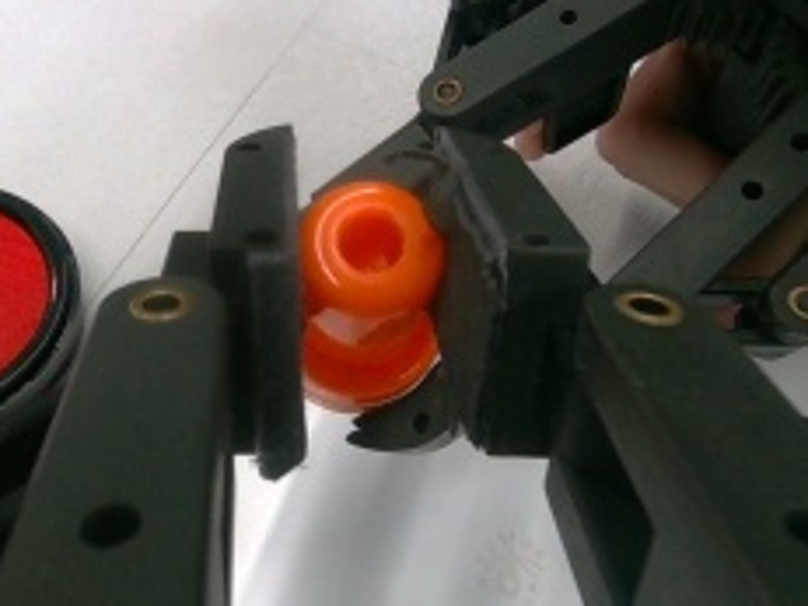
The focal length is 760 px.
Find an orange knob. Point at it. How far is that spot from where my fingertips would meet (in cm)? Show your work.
Where the fingertips would meet: pixel (345, 233), depth ≈ 10.8 cm
Orange knob: pixel (369, 239), depth ≈ 10.2 cm
Ahead = object depth − fingertip depth = 10.2 − 10.8 = -0.6 cm
Right of the fingertips ≈ 0.3 cm
Down from the fingertips ≈ 0.1 cm
Straight-line distance = √(ahead² + right² + down²) = √((-0.6)² + 0.3² + 0.1²) = 0.7 cm
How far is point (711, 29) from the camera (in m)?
0.14
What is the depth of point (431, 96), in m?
0.14
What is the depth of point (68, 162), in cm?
21.7
